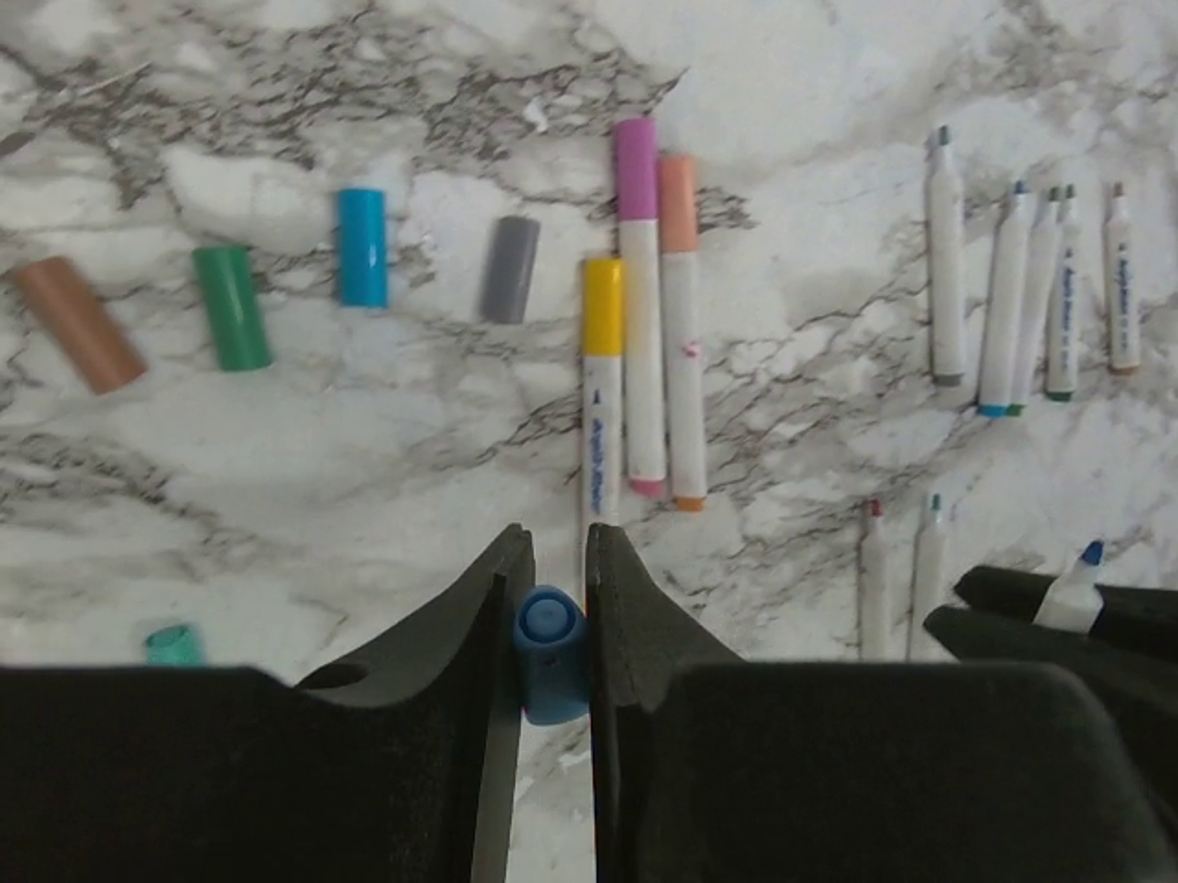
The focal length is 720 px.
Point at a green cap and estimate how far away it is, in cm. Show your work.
Position in the image: (223, 265)
Edges: (217, 247), (247, 371)
Size in the image = sqrt((247 - 217)^2 + (371 - 247)^2) = 128 px
Actual size ≈ 3.0 cm
Distance from the camera = focal length * actual size / size in the image = 720 * 3.0 / 128 = 16.9 cm
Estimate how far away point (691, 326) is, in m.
0.24
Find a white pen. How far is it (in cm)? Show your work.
Position in the image: (996, 390)
Edges: (991, 417), (1020, 181)
Size in the image = sqrt((1020 - 991)^2 + (417 - 181)^2) = 238 px
Actual size ≈ 11.1 cm
Distance from the camera = focal length * actual size / size in the image = 720 * 11.1 / 238 = 33.6 cm
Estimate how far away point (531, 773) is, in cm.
26.2
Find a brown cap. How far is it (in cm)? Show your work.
Position in the image: (50, 286)
Edges: (55, 339), (102, 303)
Size in the image = sqrt((102 - 55)^2 + (339 - 303)^2) = 59 px
Actual size ≈ 1.2 cm
Distance from the camera = focal length * actual size / size in the image = 720 * 1.2 / 59 = 14.6 cm
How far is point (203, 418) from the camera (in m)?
0.18
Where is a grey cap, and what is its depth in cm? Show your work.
Position in the image: (518, 234)
Edges: (500, 323), (518, 217)
Size in the image = sqrt((518 - 500)^2 + (323 - 217)^2) = 108 px
Actual size ≈ 3.1 cm
Distance from the camera = focal length * actual size / size in the image = 720 * 3.1 / 108 = 20.7 cm
